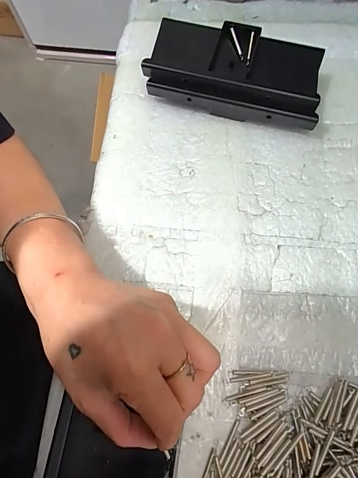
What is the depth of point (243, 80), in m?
0.296
